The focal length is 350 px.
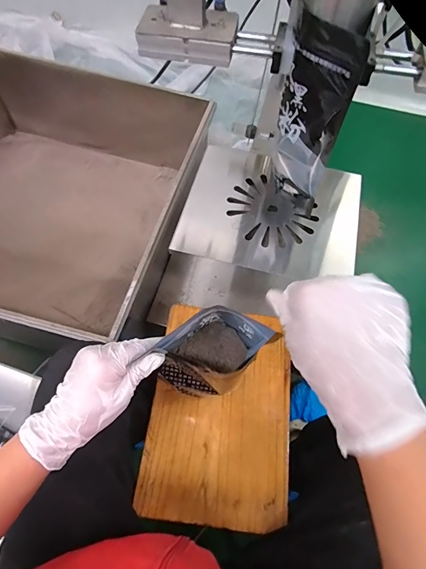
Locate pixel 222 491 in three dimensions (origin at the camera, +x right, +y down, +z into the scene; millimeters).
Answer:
(13, 287, 484)

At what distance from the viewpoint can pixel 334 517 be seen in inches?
15.61

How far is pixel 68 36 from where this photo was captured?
1769 mm

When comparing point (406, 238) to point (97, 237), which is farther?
point (406, 238)

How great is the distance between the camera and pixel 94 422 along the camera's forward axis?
0.320 meters

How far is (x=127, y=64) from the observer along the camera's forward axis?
1670 millimetres

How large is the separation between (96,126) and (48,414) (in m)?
1.156

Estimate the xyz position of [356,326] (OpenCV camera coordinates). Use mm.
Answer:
(89, 26, 217)

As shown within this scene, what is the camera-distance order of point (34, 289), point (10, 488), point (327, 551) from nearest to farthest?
point (10, 488), point (327, 551), point (34, 289)

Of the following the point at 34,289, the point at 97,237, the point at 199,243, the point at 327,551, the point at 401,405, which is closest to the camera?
the point at 401,405

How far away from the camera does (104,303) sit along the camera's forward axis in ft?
3.196

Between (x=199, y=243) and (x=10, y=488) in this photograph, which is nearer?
(x=10, y=488)

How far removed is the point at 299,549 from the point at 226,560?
10.3 centimetres

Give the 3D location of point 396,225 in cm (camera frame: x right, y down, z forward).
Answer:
(66.2, -21.2, 126.1)

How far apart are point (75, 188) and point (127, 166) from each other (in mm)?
195

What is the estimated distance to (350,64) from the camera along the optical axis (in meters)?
0.345

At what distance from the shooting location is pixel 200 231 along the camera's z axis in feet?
2.757

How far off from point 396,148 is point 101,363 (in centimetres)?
127.4

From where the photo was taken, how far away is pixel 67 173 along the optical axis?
3.999 feet

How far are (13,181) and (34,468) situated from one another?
3.629ft

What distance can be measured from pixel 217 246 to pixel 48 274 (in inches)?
21.32

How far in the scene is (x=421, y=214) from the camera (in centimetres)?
121.9

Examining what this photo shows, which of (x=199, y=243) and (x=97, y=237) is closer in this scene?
(x=199, y=243)
